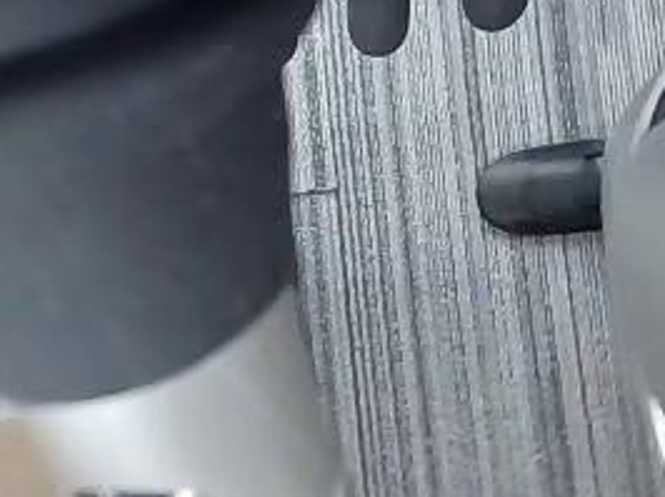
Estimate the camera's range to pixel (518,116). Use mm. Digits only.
601
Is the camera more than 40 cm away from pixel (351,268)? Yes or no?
Yes.
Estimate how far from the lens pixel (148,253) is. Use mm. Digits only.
66
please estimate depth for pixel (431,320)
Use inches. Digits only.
24.4
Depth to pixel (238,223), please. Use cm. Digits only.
6.9
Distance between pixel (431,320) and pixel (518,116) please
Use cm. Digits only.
17.7
